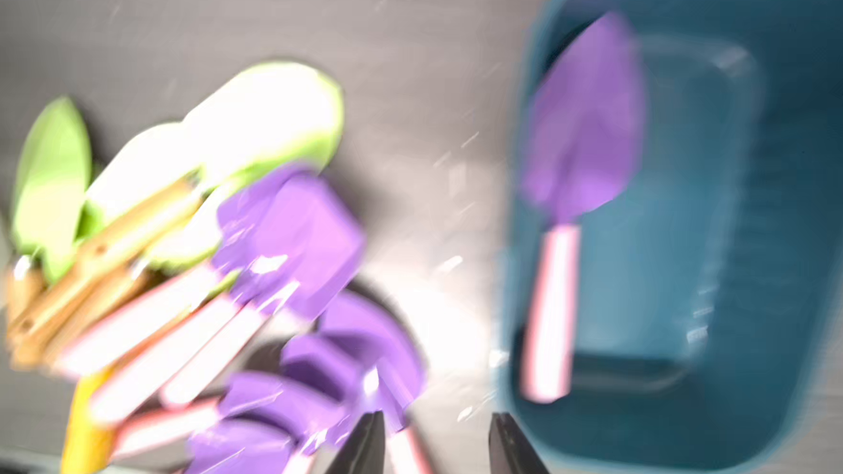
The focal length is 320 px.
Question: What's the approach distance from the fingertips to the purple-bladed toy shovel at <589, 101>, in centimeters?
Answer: about 12.9 centimeters

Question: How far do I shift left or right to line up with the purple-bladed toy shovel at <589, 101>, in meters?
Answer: right 0.079 meters

